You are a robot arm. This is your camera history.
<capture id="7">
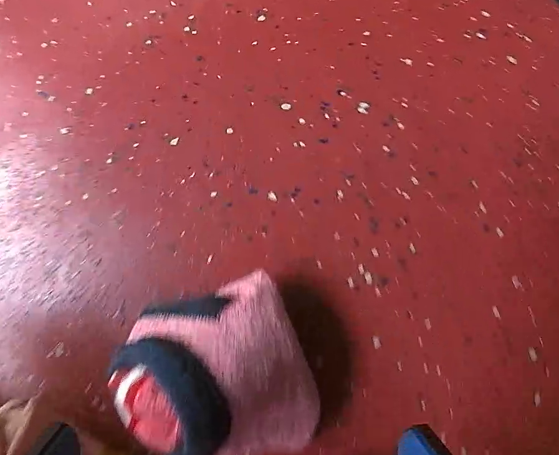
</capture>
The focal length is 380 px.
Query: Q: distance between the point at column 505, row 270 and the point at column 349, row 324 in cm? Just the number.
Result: 7
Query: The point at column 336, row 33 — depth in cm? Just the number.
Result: 17
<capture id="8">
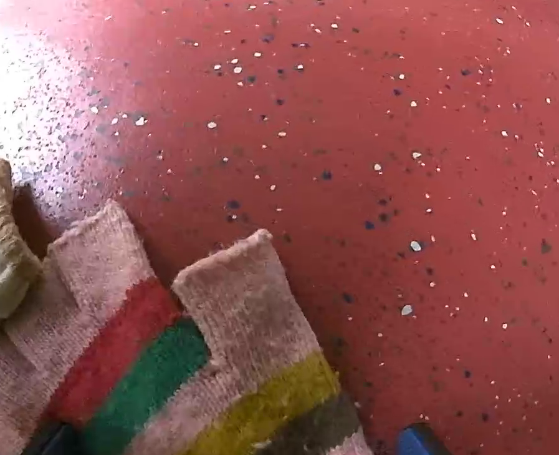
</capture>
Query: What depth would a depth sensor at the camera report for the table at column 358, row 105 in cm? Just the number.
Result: 14
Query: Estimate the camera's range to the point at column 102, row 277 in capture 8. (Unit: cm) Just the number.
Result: 11
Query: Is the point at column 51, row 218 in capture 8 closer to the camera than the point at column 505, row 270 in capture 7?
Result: Yes.
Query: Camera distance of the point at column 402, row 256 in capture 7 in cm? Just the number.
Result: 15
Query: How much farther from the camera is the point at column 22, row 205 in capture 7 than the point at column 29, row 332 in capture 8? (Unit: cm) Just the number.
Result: 5
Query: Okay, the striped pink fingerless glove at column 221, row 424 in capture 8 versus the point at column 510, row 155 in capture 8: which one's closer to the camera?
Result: striped pink fingerless glove at column 221, row 424 in capture 8
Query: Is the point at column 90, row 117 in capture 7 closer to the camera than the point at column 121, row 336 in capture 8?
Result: No.
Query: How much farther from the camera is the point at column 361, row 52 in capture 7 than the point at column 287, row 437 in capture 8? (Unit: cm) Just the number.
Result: 6
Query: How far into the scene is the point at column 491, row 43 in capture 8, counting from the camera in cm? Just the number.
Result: 16
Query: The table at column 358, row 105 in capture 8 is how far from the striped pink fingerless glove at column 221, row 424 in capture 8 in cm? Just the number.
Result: 12
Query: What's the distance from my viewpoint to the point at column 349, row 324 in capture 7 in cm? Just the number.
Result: 14
